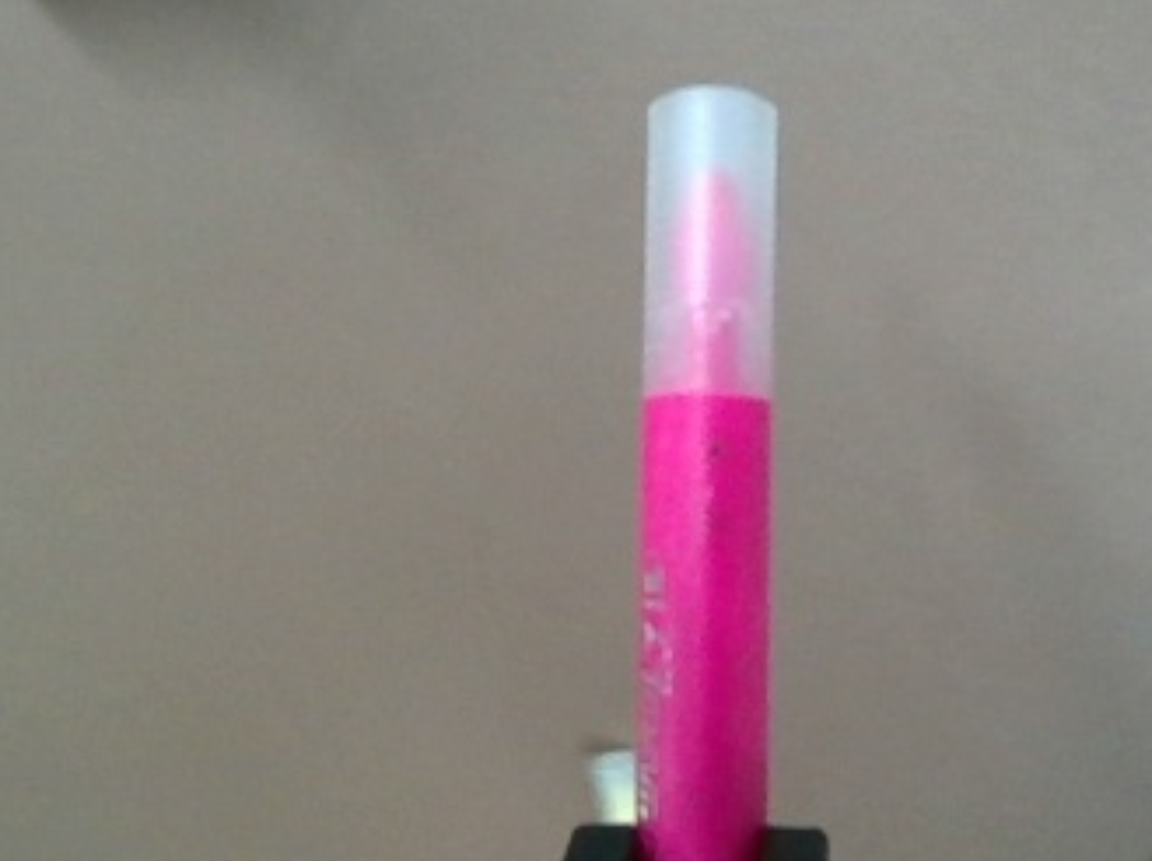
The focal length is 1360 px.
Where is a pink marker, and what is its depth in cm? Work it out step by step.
Location: (712, 138)
Opposite edges: (638, 677), (764, 679)
Apparent span = √((764 − 638)² + (679 − 677)²) = 126 px
Physical span ≈ 1.5 cm
Depth = focal length × physical span / apparent span = 1360 × 1.5 / 126 = 16.2 cm
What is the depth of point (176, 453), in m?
0.436
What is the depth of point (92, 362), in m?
0.429
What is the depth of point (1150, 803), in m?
0.438
